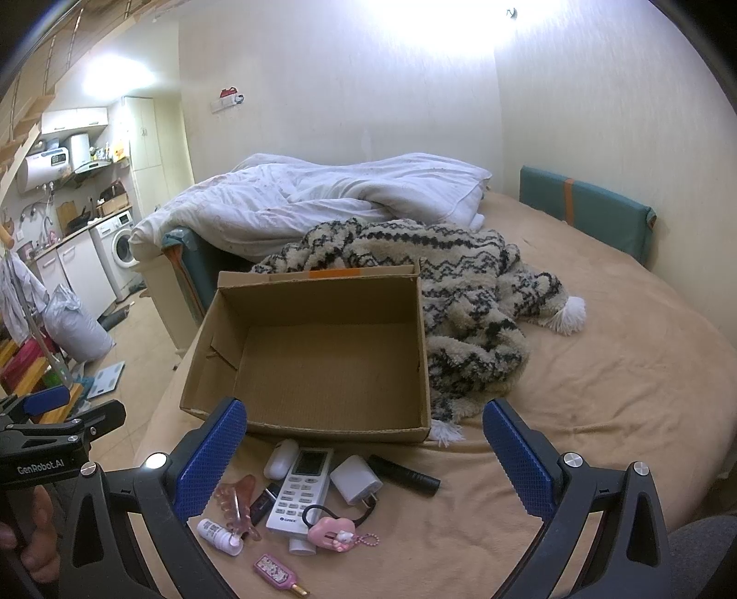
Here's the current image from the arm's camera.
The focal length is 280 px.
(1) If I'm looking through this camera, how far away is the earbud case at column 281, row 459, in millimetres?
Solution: The earbud case at column 281, row 459 sits about 281 millimetres away.
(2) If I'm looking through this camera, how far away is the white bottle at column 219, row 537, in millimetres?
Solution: The white bottle at column 219, row 537 sits about 198 millimetres away.
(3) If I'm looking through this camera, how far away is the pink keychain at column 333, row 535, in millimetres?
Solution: The pink keychain at column 333, row 535 sits about 204 millimetres away.
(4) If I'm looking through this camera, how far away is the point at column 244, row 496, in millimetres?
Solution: The point at column 244, row 496 sits about 260 millimetres away.
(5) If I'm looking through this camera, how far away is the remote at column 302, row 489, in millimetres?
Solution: The remote at column 302, row 489 sits about 248 millimetres away.
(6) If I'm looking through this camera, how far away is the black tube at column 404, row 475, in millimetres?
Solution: The black tube at column 404, row 475 sits about 274 millimetres away.
